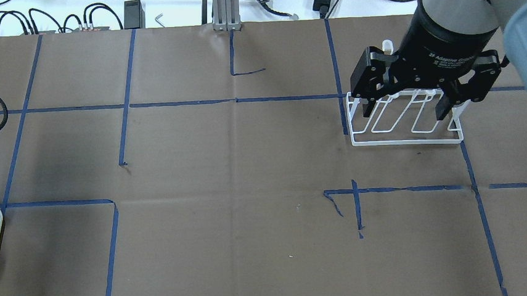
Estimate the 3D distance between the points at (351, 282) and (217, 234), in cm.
26.9
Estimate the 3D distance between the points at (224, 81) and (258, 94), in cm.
8.7
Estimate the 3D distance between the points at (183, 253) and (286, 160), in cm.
29.3
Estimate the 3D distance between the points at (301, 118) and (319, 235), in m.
0.27
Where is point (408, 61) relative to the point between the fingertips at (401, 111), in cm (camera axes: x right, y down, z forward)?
-3.9, -2.8, -11.3
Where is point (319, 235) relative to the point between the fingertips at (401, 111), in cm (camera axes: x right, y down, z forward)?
-4.5, 18.2, 28.0
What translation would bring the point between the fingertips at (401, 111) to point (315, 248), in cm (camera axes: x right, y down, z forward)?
-5.4, 20.6, 27.1
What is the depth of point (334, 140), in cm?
92.6
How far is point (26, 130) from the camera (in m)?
0.98
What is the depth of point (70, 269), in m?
0.84
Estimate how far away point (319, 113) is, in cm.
95.1
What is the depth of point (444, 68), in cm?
42.4
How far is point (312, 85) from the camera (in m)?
0.99
